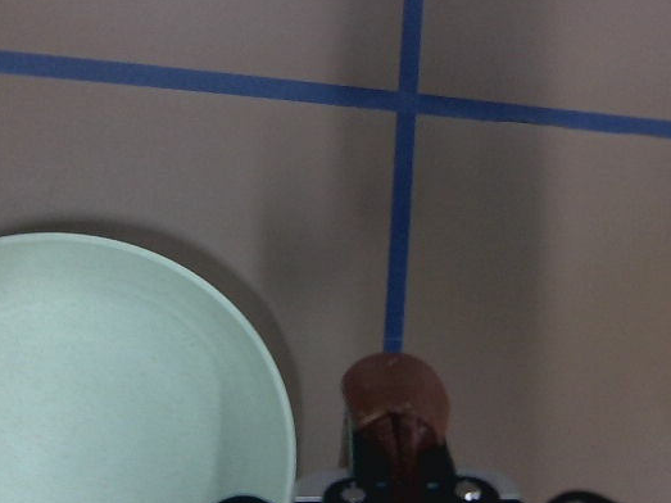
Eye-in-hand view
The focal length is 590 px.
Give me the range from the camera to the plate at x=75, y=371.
Approximately 26.5 cm.
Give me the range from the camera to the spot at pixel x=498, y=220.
Approximately 30.3 cm.
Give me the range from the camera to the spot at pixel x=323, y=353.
Approximately 29.0 cm.
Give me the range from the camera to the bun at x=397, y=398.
Approximately 14.2 cm.
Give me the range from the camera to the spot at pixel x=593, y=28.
Approximately 30.6 cm.
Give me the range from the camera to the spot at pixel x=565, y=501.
Approximately 10.9 cm.
